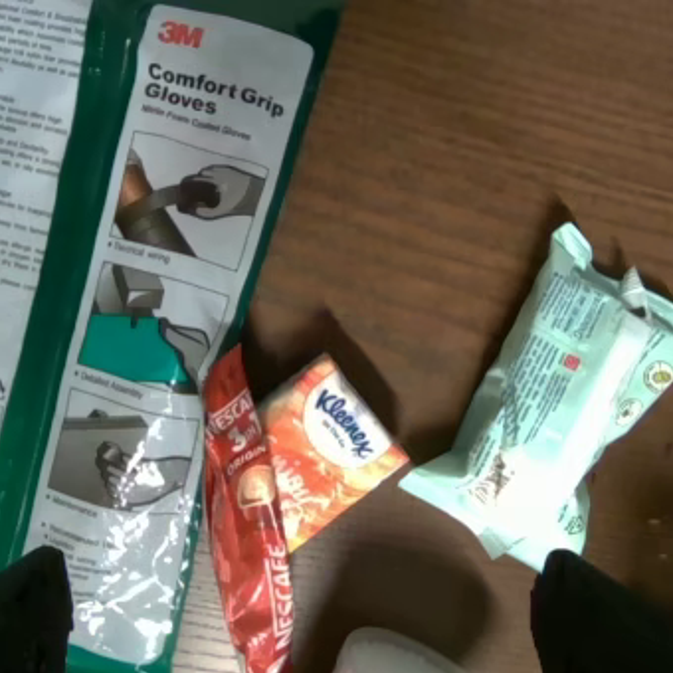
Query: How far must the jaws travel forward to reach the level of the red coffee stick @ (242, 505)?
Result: 114 mm ahead.
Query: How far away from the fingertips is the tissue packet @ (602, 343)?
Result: About 196 mm from the tissue packet @ (602, 343).
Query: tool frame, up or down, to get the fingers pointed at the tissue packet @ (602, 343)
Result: To aim directly at the tissue packet @ (602, 343), the end effector must shift, in its own frame, down.
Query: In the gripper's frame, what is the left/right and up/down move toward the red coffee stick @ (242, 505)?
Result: To line the gripper up with the red coffee stick @ (242, 505) in its own frame, it should move 19 mm to the left and 78 mm down.
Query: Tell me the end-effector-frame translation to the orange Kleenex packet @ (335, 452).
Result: Move 15 mm to the right, 67 mm down and 131 mm forward.
